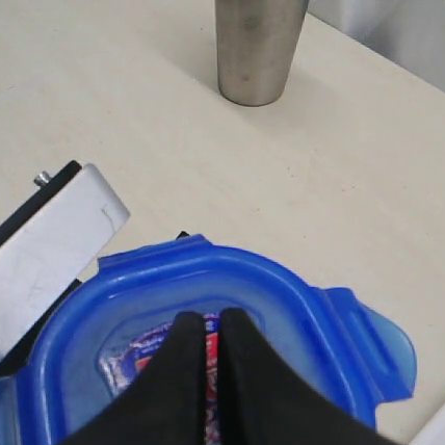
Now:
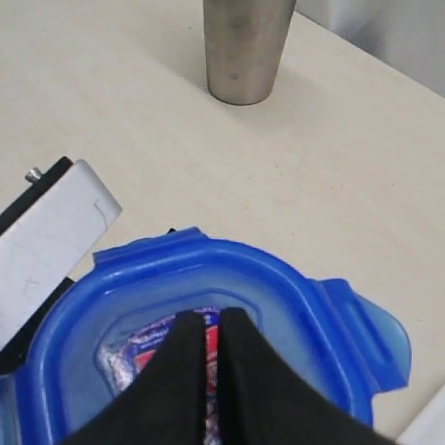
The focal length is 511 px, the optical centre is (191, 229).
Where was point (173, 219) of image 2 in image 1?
[183, 222]
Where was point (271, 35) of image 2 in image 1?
[283, 36]
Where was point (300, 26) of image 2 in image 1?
[312, 27]
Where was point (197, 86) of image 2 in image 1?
[208, 87]
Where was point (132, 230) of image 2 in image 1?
[142, 230]
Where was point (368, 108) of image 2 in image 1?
[380, 110]
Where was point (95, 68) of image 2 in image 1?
[106, 68]
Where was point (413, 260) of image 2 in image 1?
[425, 264]
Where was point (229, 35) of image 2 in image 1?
[240, 36]
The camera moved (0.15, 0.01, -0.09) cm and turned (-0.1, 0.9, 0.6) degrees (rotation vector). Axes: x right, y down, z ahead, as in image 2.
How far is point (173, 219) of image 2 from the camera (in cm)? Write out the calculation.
Same point in image 1: (183, 222)
Lens distortion: small
Without the rotation = (183, 222) rotated by (0.1, -0.9, -0.6) degrees = (175, 221)
Shift in x = 175 - 173 = 2 px, too small to triangulate
Estimated depth ≈ 38.9 cm
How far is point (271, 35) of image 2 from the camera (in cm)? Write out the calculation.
Same point in image 1: (283, 36)
Lens distortion: small
Without the rotation = (283, 36) rotated by (0.1, -0.9, -0.6) degrees = (273, 35)
Shift in x = 273 - 271 = 2 px, too small to triangulate
Estimated depth ≈ 42.1 cm
